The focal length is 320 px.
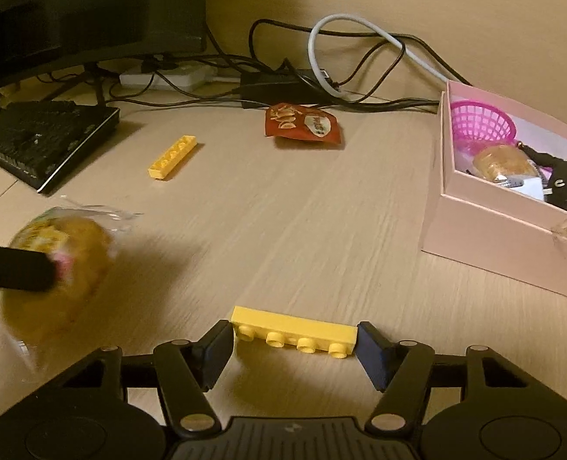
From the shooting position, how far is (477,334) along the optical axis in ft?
0.54

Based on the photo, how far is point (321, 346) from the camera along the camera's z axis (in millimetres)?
148

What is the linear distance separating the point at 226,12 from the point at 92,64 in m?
0.28

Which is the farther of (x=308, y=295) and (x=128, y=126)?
(x=128, y=126)

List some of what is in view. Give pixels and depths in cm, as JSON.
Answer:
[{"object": "stiff yellow brick", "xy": [293, 332], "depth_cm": 14.1}]

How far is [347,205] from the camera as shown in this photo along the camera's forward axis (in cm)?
24.8

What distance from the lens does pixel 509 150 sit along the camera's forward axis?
25.0 cm

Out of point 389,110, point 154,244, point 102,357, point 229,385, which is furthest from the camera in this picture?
point 389,110

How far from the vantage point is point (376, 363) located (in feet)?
0.34

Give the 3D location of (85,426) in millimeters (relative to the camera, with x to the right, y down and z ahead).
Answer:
(-40, 38, 47)

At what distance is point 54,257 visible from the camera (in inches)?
5.11

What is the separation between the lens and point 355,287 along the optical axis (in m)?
0.20

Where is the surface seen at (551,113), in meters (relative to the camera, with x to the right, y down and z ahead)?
(0.326, -0.155, 0.282)

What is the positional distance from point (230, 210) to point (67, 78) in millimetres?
575

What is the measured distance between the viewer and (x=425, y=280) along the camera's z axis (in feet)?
0.64

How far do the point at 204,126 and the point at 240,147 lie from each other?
0.07 m

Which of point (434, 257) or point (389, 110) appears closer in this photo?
point (434, 257)

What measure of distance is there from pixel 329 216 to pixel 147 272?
136 mm
